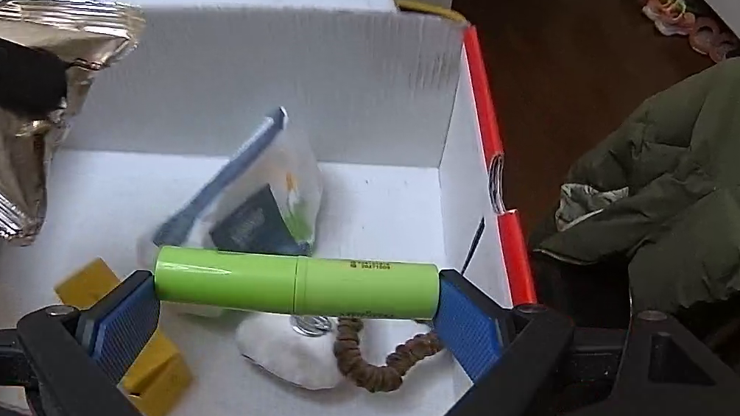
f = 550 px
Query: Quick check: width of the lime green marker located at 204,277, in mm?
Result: around 14 millimetres
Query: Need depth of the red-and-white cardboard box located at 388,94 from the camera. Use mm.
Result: around 303 millimetres
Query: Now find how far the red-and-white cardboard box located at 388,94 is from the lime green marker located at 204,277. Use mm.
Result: around 200 millimetres
